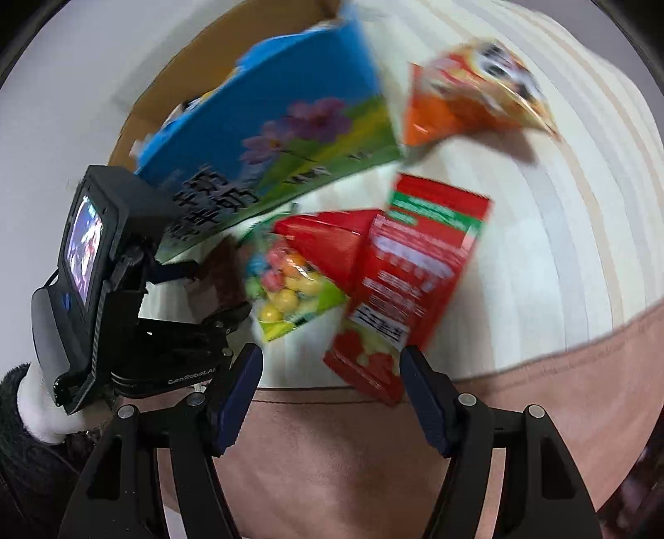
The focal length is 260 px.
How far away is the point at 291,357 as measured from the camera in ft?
0.74

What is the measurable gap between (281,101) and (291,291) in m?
0.15

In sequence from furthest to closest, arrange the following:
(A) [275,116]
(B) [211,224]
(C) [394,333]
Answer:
(B) [211,224], (C) [394,333], (A) [275,116]

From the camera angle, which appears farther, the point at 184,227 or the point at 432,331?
the point at 184,227

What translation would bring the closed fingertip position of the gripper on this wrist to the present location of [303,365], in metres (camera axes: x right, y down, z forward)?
(-0.026, 0.040, 0.090)

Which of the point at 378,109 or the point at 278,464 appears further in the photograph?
the point at 278,464

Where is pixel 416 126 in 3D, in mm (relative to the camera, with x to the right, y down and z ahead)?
(62, -113, 156)

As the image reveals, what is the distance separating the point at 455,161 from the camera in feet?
0.55

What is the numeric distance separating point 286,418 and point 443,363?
15.5 cm

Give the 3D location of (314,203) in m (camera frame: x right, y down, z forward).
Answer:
(-0.016, -0.069, 0.224)

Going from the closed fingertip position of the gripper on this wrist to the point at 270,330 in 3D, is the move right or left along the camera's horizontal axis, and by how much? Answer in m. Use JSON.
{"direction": "left", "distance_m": 0.058}

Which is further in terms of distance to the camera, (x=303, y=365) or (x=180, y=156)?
(x=303, y=365)

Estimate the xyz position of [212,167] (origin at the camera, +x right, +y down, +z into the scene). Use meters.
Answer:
(-0.088, -0.084, 0.162)

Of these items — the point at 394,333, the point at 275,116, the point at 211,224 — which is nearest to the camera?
the point at 275,116

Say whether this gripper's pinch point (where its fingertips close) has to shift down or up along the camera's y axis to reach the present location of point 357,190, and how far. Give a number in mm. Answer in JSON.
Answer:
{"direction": "up", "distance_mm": 112}

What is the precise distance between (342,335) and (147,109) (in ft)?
1.60

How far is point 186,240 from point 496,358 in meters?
0.33

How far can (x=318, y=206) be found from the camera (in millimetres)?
222

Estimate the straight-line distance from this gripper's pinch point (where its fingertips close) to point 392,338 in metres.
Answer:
0.07

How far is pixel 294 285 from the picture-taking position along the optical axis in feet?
0.72

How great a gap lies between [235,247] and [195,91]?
30.2cm

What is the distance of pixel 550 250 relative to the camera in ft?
0.42

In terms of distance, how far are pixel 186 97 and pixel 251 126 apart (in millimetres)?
327

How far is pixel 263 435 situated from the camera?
0.750 feet

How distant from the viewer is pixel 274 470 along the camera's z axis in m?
0.21

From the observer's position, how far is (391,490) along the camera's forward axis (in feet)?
0.55

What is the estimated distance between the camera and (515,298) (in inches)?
5.56
